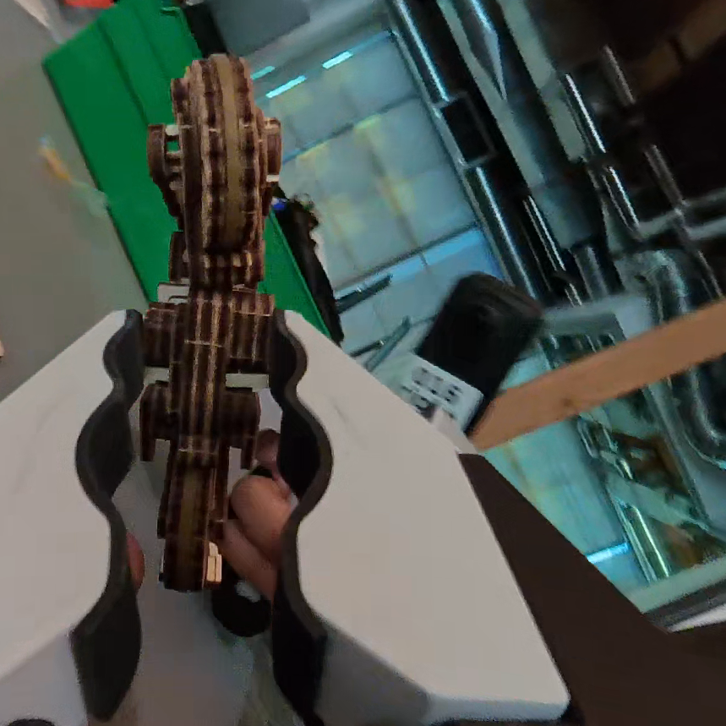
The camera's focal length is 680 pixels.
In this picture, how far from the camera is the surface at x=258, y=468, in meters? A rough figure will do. 0.29
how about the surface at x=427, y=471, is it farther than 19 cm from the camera No.
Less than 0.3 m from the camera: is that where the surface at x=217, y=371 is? Yes.
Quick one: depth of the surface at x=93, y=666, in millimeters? 65
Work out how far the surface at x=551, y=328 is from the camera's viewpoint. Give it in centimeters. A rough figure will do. 518
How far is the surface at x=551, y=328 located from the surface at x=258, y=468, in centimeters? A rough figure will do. 506
